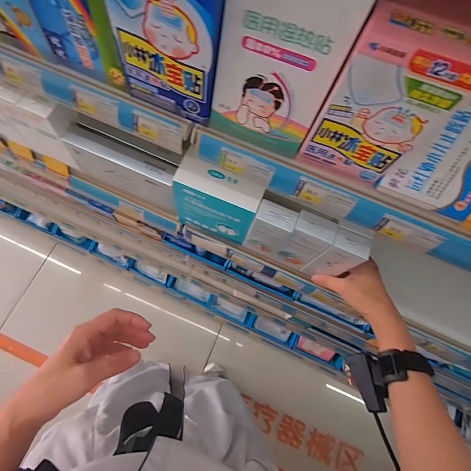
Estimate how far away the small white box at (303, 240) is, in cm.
44.2
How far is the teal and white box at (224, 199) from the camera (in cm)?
45.9
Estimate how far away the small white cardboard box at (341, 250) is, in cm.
43.2
